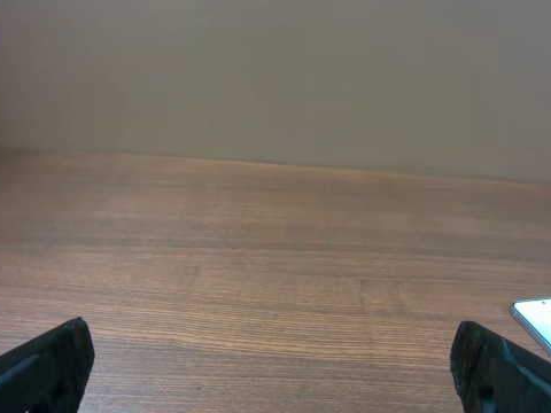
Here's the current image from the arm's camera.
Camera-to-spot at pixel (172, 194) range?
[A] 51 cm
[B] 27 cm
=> A
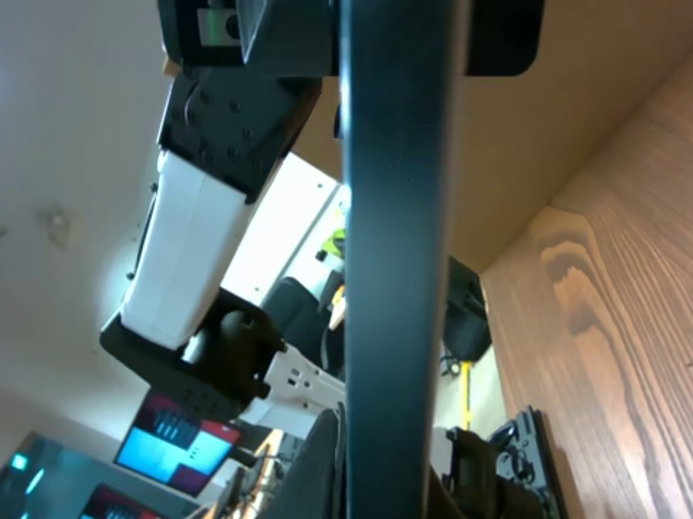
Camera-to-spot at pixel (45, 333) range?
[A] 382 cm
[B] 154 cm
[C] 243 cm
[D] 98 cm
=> A
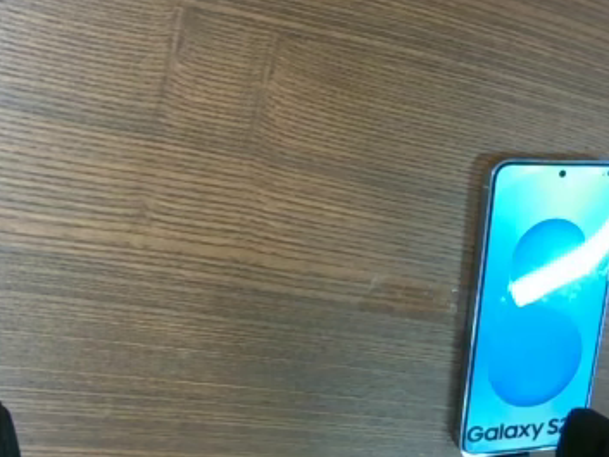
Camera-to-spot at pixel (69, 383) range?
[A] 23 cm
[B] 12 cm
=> A
